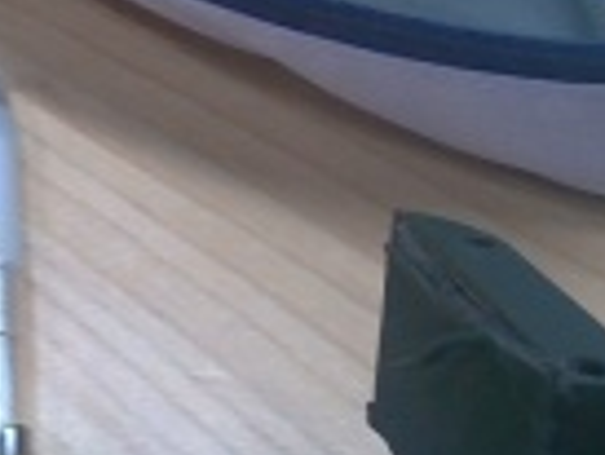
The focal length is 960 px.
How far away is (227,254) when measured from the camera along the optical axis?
6.78 inches

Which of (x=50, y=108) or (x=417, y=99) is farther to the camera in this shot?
(x=50, y=108)

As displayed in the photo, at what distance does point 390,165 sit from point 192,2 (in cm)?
4.8

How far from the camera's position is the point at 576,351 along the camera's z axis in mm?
78

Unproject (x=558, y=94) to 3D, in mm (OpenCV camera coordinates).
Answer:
(38, -20, 157)

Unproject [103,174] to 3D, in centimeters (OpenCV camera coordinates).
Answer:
(-3.8, -1.0, 18.2)

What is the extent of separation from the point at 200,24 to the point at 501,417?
0.12m

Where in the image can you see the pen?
[11,377]

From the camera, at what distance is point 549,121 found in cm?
16.3

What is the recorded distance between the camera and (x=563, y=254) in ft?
0.58

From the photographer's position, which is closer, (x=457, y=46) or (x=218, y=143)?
(x=457, y=46)

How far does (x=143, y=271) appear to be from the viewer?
0.17 metres

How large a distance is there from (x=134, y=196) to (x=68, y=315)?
0.094ft

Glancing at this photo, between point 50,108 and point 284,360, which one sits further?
point 50,108

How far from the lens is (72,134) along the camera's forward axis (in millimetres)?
188

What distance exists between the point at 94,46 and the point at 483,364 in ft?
0.47

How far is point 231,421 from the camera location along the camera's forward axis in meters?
0.15

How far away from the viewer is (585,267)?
17.6cm
